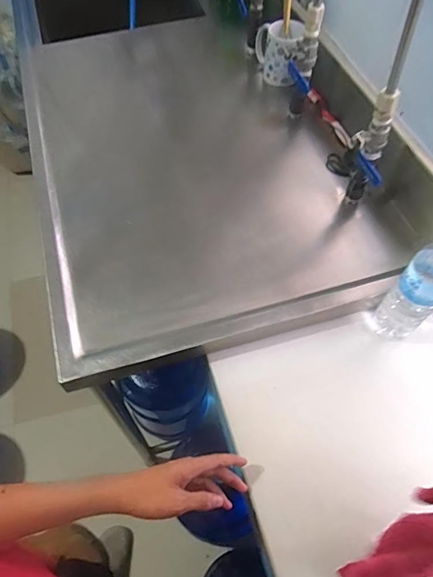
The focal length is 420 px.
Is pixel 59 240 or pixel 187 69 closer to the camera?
pixel 59 240

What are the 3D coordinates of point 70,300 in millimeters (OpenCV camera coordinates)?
(-228, 19, 640)

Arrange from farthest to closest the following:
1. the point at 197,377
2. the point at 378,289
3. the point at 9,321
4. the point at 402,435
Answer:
the point at 9,321, the point at 197,377, the point at 378,289, the point at 402,435

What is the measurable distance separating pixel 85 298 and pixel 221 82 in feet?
2.454

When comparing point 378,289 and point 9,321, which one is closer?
point 378,289

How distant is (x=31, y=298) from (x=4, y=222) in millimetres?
462

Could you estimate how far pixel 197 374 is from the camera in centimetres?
108.5

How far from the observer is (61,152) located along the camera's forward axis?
0.878m

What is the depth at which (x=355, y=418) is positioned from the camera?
61.4 centimetres

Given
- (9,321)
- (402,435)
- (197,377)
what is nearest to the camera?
(402,435)

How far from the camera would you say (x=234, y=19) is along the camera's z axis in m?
1.148

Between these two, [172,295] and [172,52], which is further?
[172,52]

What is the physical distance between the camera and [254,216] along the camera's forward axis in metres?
0.757

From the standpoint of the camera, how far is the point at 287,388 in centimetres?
63.5

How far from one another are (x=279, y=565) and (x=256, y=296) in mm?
365

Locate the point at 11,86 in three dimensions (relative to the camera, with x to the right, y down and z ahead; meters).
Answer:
(-0.788, -0.773, 1.603)

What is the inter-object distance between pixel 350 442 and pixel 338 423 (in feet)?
0.099

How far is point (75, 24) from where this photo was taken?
1.440 meters

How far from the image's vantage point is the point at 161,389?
3.669ft

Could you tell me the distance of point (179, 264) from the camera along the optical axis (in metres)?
0.714

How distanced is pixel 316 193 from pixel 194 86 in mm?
519

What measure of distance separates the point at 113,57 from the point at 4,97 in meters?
0.830

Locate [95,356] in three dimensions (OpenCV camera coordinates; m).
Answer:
(-0.175, 0.099, 0.595)
